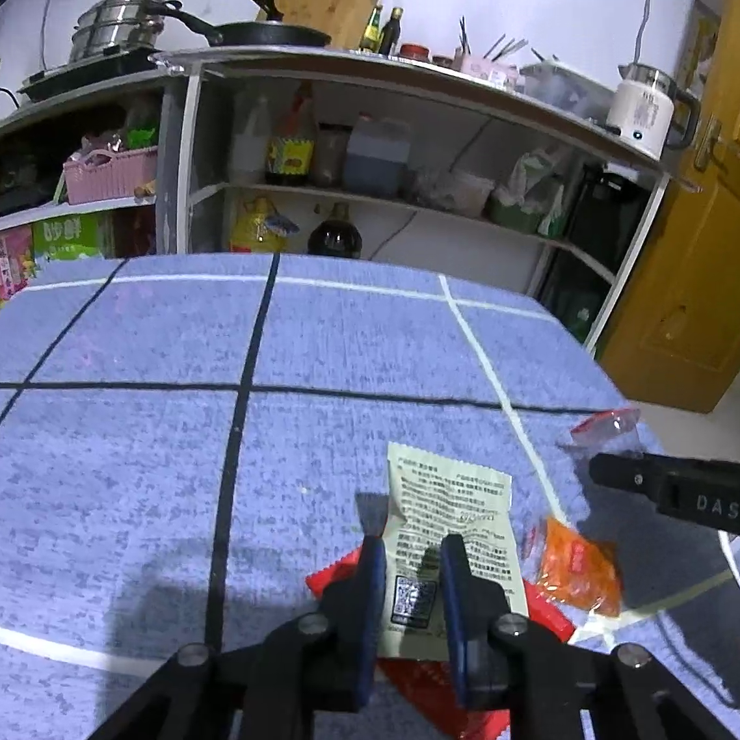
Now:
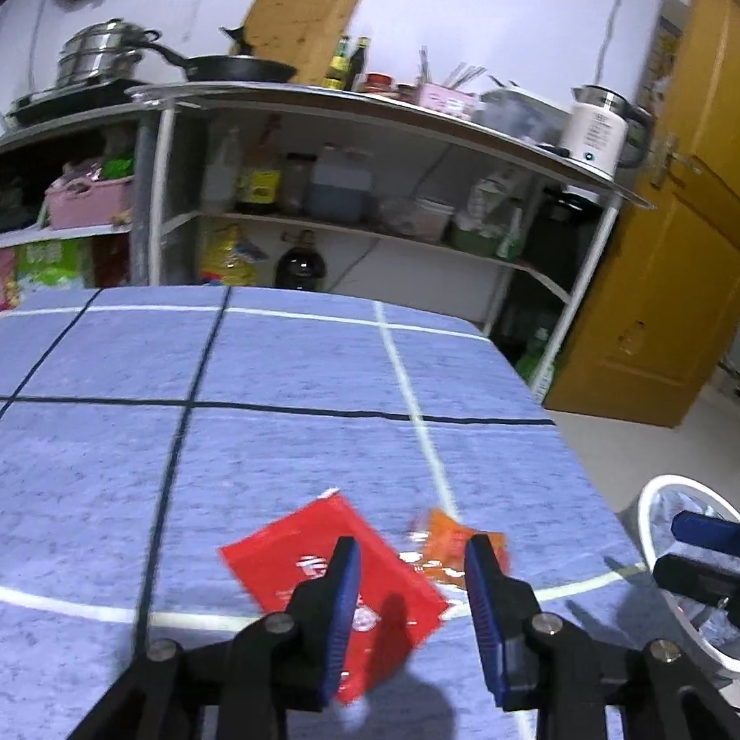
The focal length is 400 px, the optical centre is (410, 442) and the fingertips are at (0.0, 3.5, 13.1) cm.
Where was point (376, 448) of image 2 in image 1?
[472, 443]
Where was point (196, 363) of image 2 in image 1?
[247, 339]
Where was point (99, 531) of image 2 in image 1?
[141, 557]
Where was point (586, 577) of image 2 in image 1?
[686, 587]
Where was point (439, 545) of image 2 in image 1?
[559, 560]
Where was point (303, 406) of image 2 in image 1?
[382, 392]
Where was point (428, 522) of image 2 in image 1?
[544, 533]
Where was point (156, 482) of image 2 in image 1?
[210, 490]
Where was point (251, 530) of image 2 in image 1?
[342, 551]
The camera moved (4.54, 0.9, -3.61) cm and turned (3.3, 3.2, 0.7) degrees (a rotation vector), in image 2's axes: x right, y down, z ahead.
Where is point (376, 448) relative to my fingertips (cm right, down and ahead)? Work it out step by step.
In image 1: (472, 443)
Lens distortion: small
Corrected for the turn = (472, 443) rotated by (-3.3, -3.2, -0.7) degrees = (450, 465)
Disparity in x = 450 - 376 = 74 px
Pixels from centre = 450 - 410 = 40 px
Depth = (focal length * move right - pixels from centre * move ahead) / disparity = (400 * 4.54 - 40 * (-3.61)) / 74 = (1816 - (-144.4)) / 74 = 1960.4 / 74 = 26.5 cm
Right of the camera = (x - centre x) * depth / focal length = (376 - 410) * 26.5 / 400 = -2.3 cm
Down from the camera = (y - centre y) * depth / focal length = (448 - 442) * 26.5 / 400 = 0.4 cm
From the fingertips = (right, down, depth) - fingertips = (-2.3, 0.4, 26.5) - (0.0, 3.5, 13.1) = (-2.3, -3.1, 13.4) cm
Would the fingertips close on that exact spot? no
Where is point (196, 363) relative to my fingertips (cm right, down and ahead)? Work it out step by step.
In image 1: (247, 339)
Lens distortion: too large to triangulate
Depth ~ 28.0 cm
Right of the camera ~ -16.9 cm
Down from the camera ~ -6.2 cm
From the fingertips = (right, down, depth) - fingertips = (-16.9, -6.2, 28.0) - (0.0, 3.5, 13.1) = (-16.9, -9.7, 14.9) cm
Would the fingertips close on that exact spot? no
